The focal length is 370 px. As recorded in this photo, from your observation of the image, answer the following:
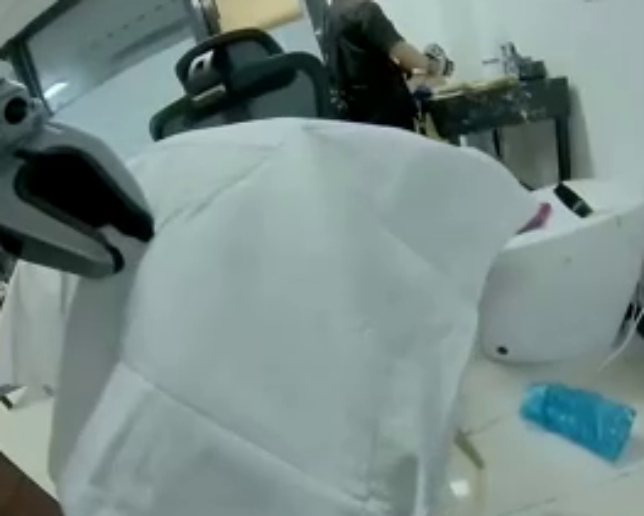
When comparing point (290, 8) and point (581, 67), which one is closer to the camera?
point (581, 67)

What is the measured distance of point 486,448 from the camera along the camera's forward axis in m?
0.844

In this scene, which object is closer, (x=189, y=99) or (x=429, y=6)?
(x=189, y=99)

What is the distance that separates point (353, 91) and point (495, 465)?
5.324 ft

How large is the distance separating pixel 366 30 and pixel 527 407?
5.222 ft

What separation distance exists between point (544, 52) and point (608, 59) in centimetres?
42.6

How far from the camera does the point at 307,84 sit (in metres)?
0.892

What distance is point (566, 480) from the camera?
0.652 meters

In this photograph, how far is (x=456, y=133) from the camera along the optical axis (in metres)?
1.270

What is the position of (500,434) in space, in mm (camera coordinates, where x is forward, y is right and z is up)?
(863, 489, -489)

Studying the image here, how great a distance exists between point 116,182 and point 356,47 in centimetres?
160.8

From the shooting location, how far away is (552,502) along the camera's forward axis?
62.3 centimetres

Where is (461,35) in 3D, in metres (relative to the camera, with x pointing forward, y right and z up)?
(1.987, 0.737, 1.349)

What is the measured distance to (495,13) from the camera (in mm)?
1568

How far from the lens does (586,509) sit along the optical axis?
56.6cm

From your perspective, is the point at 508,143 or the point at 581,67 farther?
the point at 508,143

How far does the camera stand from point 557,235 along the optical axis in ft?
2.728
